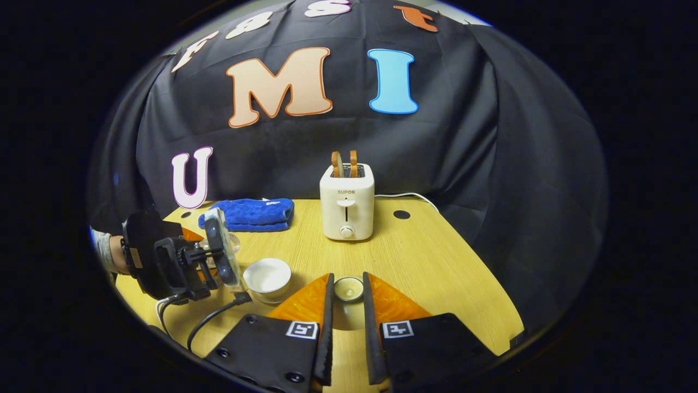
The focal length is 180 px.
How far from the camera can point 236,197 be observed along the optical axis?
66.9cm

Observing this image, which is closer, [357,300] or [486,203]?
[357,300]

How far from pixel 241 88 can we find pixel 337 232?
65.9 cm

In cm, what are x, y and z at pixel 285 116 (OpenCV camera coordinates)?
(-22.6, -33.8, 51.5)

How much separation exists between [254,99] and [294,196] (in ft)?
1.536

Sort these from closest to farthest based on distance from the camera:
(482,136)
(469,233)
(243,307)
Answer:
(243,307) → (482,136) → (469,233)

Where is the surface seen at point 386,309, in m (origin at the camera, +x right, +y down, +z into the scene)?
(0.022, 0.074, 0.086)

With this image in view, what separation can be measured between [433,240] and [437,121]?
17.44 inches

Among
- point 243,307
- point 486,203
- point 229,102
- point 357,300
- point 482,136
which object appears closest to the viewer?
point 357,300

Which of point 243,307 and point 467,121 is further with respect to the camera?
point 467,121

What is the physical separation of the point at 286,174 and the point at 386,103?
1.534 feet

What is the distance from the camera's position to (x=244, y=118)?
19.12 inches

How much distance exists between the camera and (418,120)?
1.644ft

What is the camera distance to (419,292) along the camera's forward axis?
0.267 meters

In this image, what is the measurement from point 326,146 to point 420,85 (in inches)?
16.62

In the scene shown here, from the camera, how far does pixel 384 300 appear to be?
97 millimetres

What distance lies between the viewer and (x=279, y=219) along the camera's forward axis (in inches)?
18.73

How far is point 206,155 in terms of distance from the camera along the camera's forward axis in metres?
0.542

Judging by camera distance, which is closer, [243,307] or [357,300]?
[357,300]

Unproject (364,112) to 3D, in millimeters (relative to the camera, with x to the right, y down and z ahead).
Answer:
(49, -338, 516)

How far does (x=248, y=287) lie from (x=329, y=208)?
25.6 cm

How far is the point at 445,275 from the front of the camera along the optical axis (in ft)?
0.969

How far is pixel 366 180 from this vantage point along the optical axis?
391 mm
